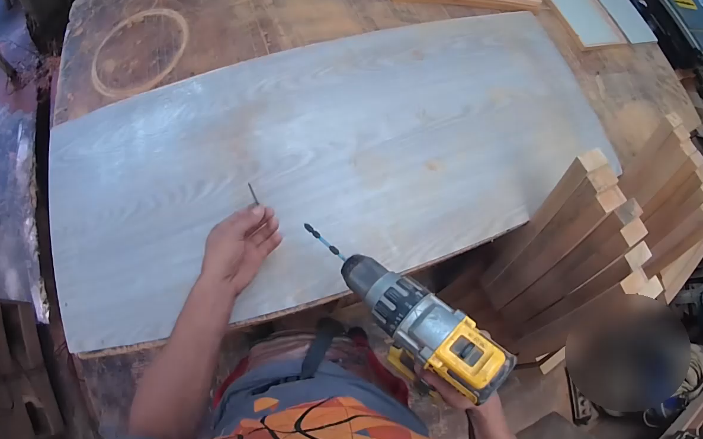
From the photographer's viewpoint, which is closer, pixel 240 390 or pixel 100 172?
pixel 240 390

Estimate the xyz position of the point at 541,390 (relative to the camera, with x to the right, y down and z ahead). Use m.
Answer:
(0.846, 0.791, 1.348)

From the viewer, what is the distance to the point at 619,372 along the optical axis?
3.856 feet

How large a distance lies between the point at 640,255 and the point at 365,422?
1.536ft

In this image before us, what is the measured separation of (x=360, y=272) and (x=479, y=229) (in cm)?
32.2

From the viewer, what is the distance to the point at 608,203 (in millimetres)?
443

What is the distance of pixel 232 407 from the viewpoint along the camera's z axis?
0.493m

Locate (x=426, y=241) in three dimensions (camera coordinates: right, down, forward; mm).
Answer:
(126, 39, 611)

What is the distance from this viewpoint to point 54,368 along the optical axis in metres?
1.173

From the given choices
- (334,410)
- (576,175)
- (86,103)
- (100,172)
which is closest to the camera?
(334,410)

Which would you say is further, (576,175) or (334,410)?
(576,175)

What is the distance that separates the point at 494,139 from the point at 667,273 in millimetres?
766

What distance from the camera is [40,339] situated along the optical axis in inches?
46.62

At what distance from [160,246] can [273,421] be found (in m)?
0.369

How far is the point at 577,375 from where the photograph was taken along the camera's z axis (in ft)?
4.378

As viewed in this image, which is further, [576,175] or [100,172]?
[100,172]

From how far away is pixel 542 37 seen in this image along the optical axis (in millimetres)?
751

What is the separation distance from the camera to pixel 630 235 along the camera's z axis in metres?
0.437

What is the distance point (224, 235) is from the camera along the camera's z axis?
447 mm

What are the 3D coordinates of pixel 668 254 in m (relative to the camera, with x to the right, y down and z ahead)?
(0.834, 0.125, 0.688)

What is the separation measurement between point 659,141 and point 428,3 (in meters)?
0.618

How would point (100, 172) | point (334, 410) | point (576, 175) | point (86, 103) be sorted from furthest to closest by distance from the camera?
1. point (86, 103)
2. point (100, 172)
3. point (576, 175)
4. point (334, 410)

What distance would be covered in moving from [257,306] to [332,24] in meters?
0.589
